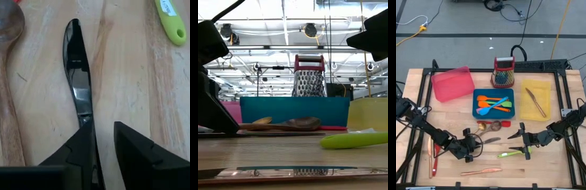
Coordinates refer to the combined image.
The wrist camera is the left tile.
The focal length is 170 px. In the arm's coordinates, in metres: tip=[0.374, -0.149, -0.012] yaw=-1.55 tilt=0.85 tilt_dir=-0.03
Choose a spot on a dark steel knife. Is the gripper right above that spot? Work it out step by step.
Dark steel knife: pixel (77, 69)
Where the gripper would land: (100, 130)
Gap right in the image ≈ -0.016 m
Gap up in the image ≈ 0.043 m
Image right, in the arm's axes = (cos(yaw), sin(yaw)) = (cos(-1.55), sin(-1.55)) = (0.021, -1.000)
Image up, in the arm's axes = (-sin(yaw), cos(yaw)) = (1.000, 0.021)
Move = gap right × image right + gap up × image up = -0.016 × (0.021, -1.000) + 0.043 × (1.000, 0.021) = (0.043, 0.017) m
Goal = tip + move = (0.374, -0.149) + (0.043, 0.017) = (0.417, -0.132) m
Distance to move = √(0.043² + 0.017²) = 0.046 m
Lined up (within 0.02 m)? 0.046 ≥ 0.02, so no
